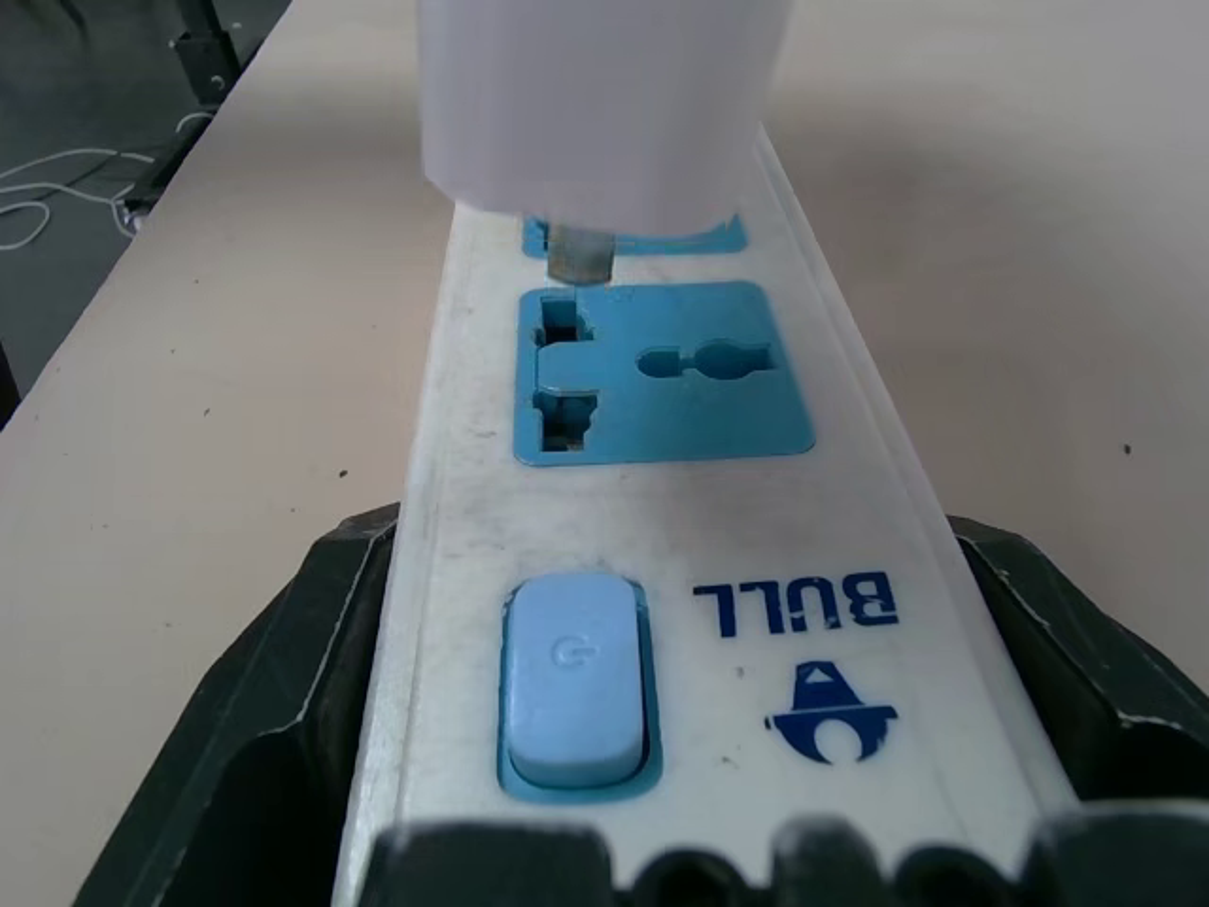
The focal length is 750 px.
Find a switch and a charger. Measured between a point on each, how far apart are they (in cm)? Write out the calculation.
Switch: pixel (577, 683), depth ≈ 6.3 cm
Charger: pixel (595, 97), depth ≈ 5.7 cm
Gap in the image plane ≈ 4.7 cm
Depth gap = 6.3 − 5.7 = 0.6 cm
Distance = √(gap in the image plane² + depth gap²) = √(4.7² + 0.6²) = 4.7 cm
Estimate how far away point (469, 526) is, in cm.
7.4
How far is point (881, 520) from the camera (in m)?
0.074
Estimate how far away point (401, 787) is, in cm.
6.0
